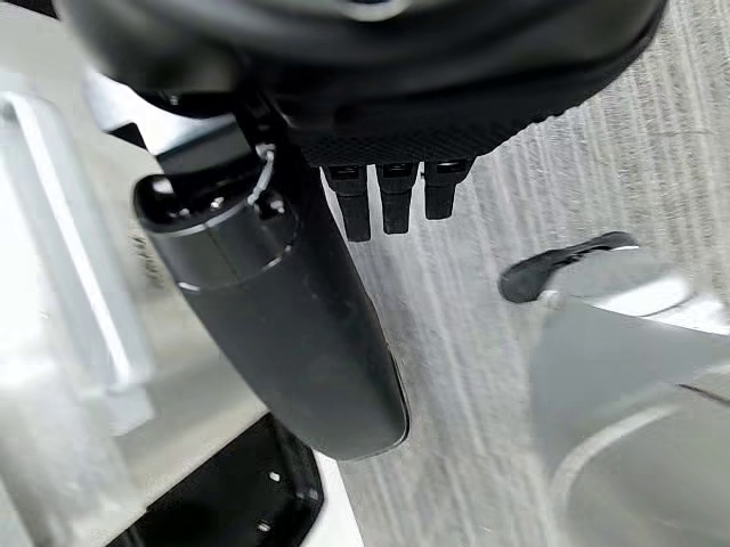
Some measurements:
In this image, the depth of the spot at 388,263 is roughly 693 millimeters.
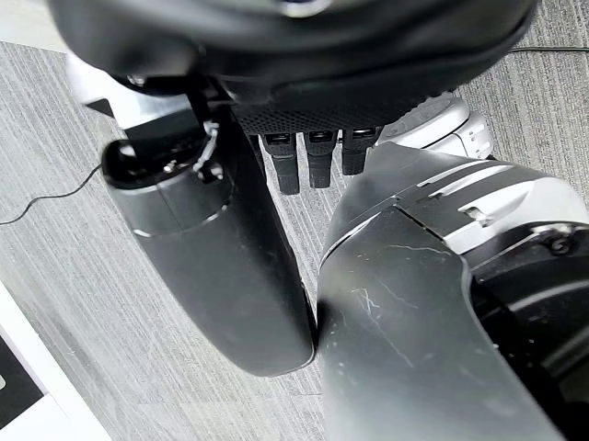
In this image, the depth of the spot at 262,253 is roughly 70 millimeters.
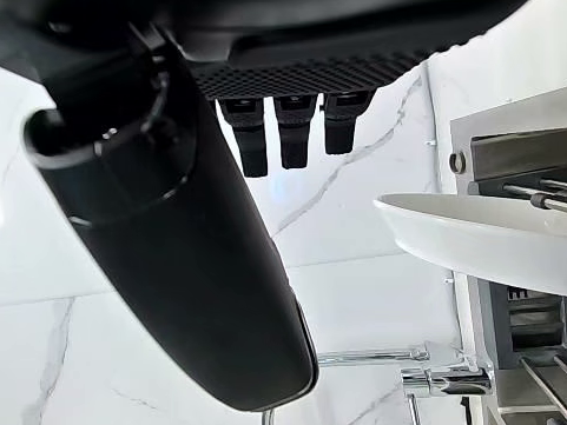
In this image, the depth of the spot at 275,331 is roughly 79 millimeters.
